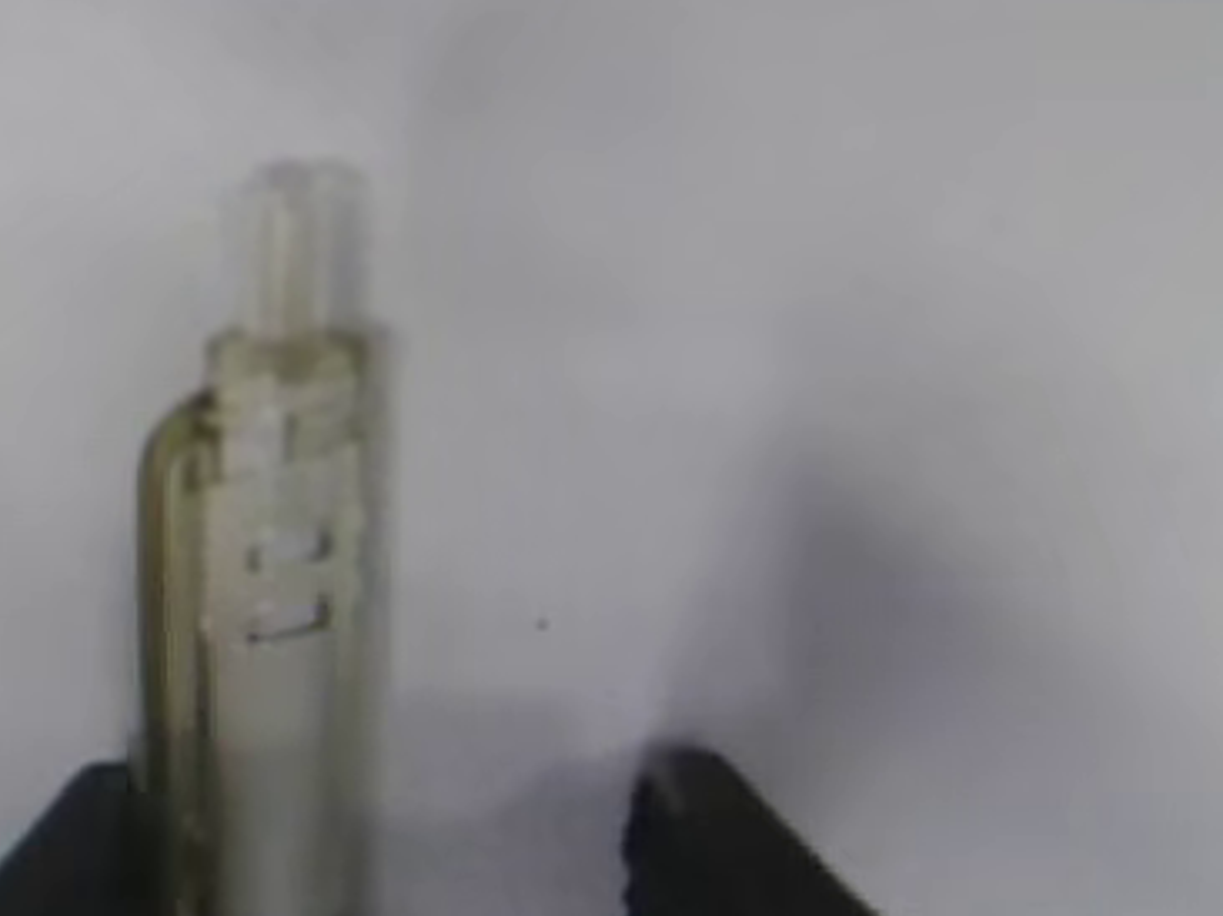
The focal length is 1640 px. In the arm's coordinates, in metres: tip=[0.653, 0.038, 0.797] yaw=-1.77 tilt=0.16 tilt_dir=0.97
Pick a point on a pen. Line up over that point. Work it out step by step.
Pen: pixel (272, 827)
Going straight down, the gripper lands at: (386, 804)
Error right in the image ≈ -0.007 m
Error up in the image ≈ 0.003 m
Image right, in the arm's axes = (cos(yaw), sin(yaw)) = (cos(-1.77), sin(-1.77)) = (-0.198, -0.980)
Image up, in the arm's axes = (-sin(yaw), cos(yaw)) = (0.980, -0.198)
Move = error right · image right + error up · image up = -0.007 · (-0.198, -0.980) + 0.003 · (0.980, -0.198) = (0.004, 0.006) m
Target = tip + move = (0.653, 0.038) + (0.004, 0.006) = (0.657, 0.044) m
Distance to move = √(0.004² + 0.006²) = 0.007 m
Lined up before the move (within 0.02 m)? 0.007 < 0.02, so yes
